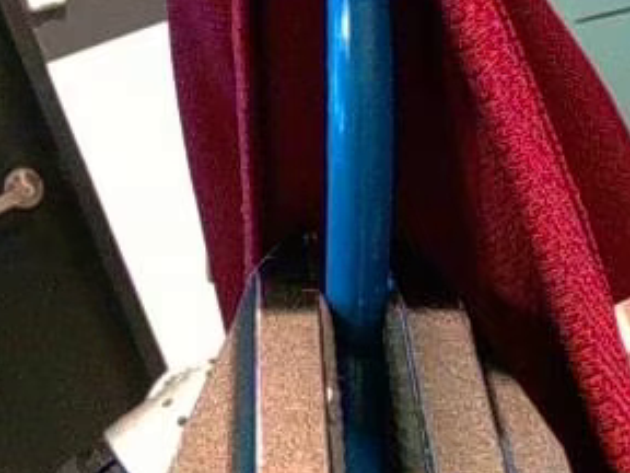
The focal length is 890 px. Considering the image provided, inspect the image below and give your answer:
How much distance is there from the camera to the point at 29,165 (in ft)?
3.584

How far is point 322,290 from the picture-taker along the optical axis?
0.288 ft

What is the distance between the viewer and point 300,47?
0.312 ft

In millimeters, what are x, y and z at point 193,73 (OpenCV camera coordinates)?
(-17, -23, 119)

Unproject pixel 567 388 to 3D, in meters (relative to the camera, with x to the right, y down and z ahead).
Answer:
(0.025, 0.015, 0.091)

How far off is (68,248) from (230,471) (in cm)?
109.6

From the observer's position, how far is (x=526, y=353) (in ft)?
0.299

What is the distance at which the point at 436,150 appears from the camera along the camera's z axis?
0.307 ft

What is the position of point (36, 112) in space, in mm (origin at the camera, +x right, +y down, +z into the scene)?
(-357, -158, 1089)

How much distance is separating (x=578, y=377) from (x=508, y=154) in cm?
2.4

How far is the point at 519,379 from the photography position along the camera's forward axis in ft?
0.300

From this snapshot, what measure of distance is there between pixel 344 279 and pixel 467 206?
0.055 ft

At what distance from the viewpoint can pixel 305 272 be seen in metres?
0.090

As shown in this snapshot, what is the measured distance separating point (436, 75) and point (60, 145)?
1.063m

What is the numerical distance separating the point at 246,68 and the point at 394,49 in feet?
0.056

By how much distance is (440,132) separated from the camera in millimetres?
93

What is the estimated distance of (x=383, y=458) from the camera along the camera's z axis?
8.4 centimetres
